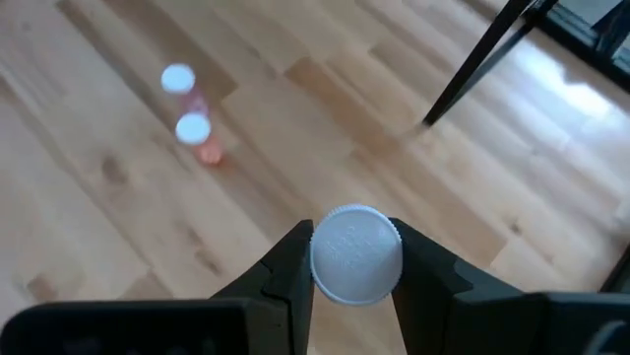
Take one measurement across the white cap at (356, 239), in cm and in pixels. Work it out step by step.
Real size ~ 2.7 cm
Edges: (356, 204), (356, 305)
Size in pixels = 305 - 204 = 101 px
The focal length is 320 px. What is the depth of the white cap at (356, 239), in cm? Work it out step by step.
Distance from the camera = focal length * real size / size in pixels = 320 * 2.7 / 101 = 8.6 cm
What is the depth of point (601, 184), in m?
0.333
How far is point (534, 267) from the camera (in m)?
0.302
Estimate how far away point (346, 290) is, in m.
0.084
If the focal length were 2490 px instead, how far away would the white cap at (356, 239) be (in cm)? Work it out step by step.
Distance from the camera = focal length * real size / size in pixels = 2490 * 2.7 / 101 = 66.6 cm
